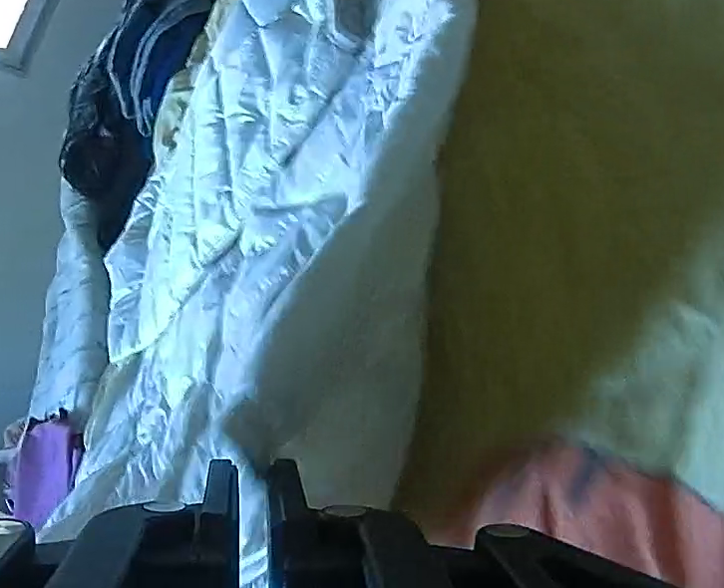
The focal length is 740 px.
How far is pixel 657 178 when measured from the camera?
0.189m

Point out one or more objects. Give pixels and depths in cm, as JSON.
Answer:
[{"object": "purple cloth", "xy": [46, 461], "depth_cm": 112.0}]

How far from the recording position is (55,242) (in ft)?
7.723

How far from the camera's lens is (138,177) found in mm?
1281

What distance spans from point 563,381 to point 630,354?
0.080 feet

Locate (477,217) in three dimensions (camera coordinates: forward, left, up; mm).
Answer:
(255, -40, 26)

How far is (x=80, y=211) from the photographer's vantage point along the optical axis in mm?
1356

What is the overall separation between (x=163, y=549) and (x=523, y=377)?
145 mm

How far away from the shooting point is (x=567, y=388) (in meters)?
0.198

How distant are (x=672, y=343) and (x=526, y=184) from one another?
0.084 m

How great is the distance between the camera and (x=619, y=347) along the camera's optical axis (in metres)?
0.185

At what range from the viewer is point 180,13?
3.292ft

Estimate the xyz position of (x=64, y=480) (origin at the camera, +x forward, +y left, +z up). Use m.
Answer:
(1.049, 0.450, -0.289)

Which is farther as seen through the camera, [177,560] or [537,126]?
[537,126]

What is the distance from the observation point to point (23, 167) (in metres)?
2.295

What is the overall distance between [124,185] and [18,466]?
21.75 inches
